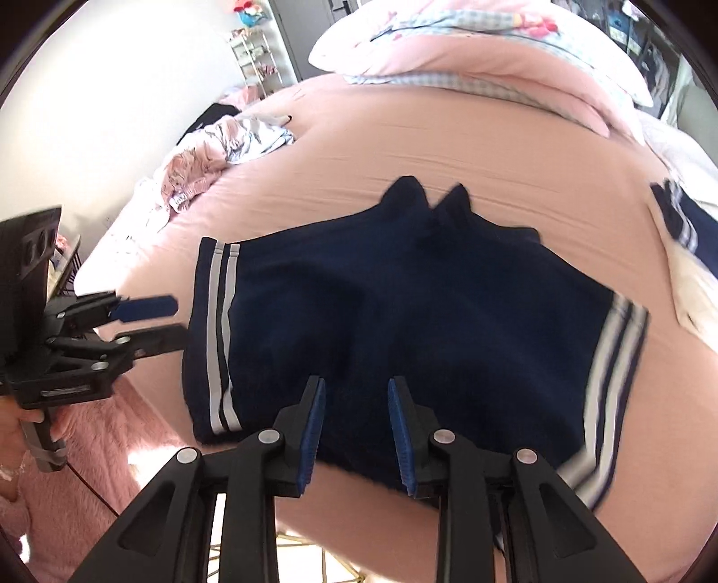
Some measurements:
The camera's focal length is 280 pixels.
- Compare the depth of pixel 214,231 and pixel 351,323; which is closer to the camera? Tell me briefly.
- It's pixel 351,323.
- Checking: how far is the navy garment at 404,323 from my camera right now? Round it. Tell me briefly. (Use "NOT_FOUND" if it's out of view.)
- Depth: 0.20 m.
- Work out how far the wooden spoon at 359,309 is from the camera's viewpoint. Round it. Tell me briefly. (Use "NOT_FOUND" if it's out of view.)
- NOT_FOUND
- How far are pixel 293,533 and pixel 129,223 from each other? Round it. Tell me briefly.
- My estimate is 0.71 m.
